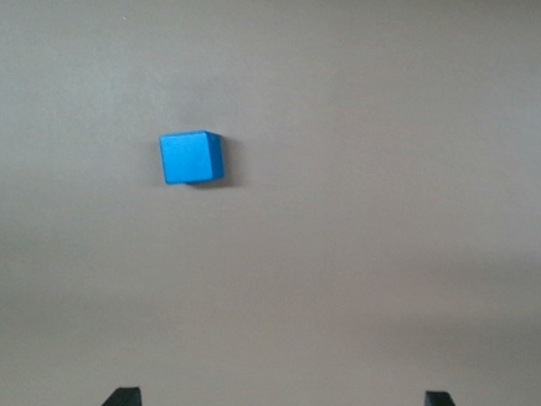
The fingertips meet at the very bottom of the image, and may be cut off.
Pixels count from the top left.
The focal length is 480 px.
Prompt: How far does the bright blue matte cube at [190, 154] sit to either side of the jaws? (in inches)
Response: 4.5 in to the left, more or less.

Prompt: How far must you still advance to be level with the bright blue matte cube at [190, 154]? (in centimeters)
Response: The bright blue matte cube at [190, 154]: 32.6 cm.

